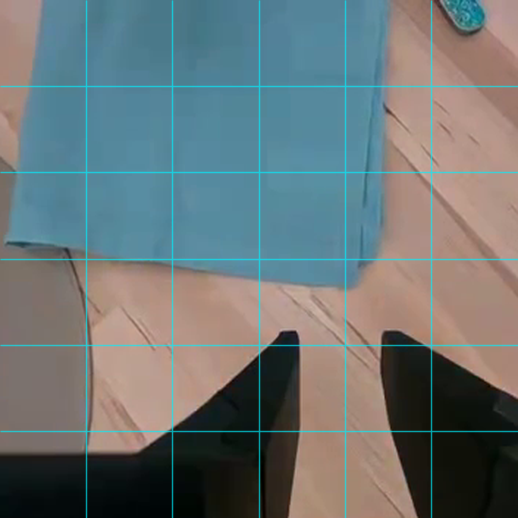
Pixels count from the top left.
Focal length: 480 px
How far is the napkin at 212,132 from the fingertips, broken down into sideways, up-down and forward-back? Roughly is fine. 2 in left, 1 in up and 8 in forward.
